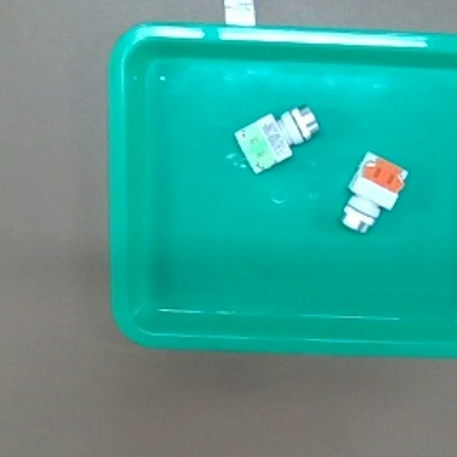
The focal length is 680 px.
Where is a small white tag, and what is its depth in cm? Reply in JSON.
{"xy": [238, 4], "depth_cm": 53.8}
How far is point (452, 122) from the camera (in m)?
0.560
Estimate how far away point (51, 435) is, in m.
0.613
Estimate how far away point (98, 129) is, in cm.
55.7
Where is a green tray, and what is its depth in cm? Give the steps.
Pixel: (233, 258)
Edges: (311, 351), (322, 30)
Span in the image = sqrt((322 - 311)^2 + (351 - 30)^2) = 321 px
Actual span ≈ 26.0 cm
Depth = focal length * actual span / span in the image = 680 * 26.0 / 321 = 55.1 cm
